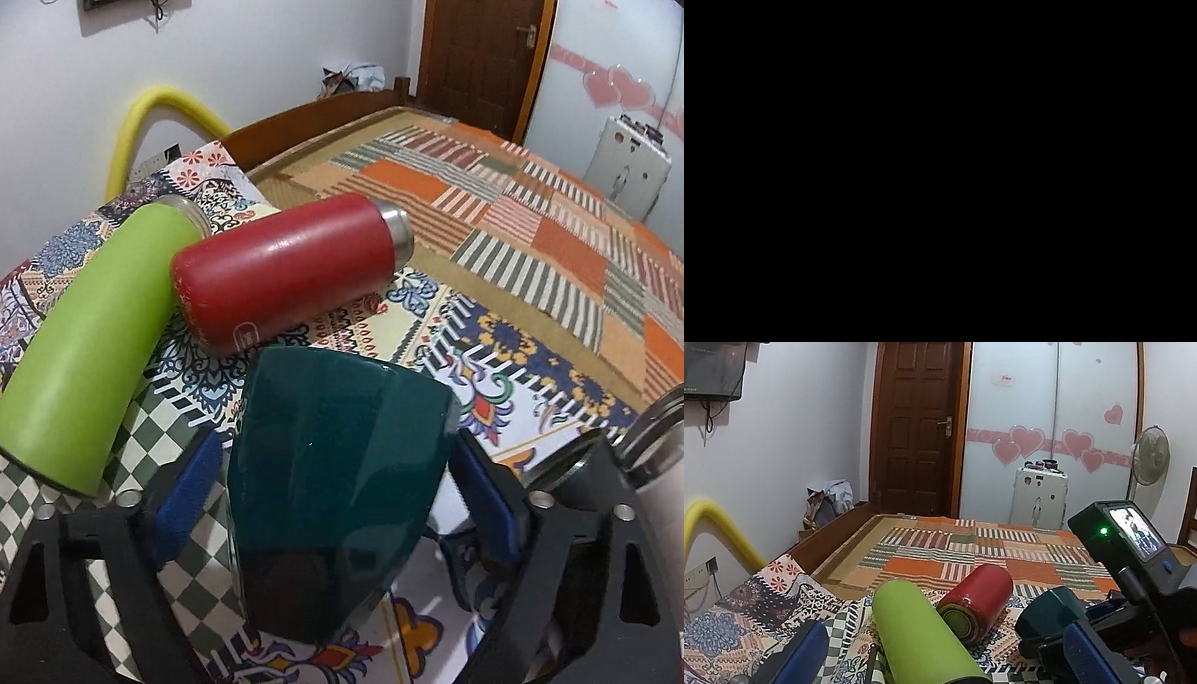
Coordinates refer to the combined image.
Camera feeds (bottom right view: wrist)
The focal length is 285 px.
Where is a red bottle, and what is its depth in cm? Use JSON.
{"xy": [978, 609], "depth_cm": 27.7}
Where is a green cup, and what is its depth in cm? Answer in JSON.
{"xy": [927, 660], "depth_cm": 18.4}
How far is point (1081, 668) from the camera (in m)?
0.091
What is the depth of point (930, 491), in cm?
287.3
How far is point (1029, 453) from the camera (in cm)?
210.2
